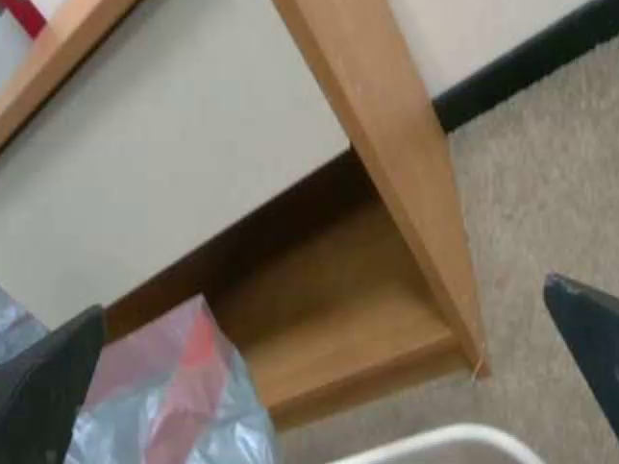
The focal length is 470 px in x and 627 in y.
Tell me how far into the scene the spot at 160,134 sits, measured from the camera. 0.364 meters
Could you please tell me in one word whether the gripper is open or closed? Open
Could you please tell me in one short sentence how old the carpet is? I can't tell the carpet's age from the photo.
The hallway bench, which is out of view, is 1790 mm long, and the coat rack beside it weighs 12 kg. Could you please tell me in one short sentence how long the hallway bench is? The hallway bench is 1790 mm long.
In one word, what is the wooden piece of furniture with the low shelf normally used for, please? Storage
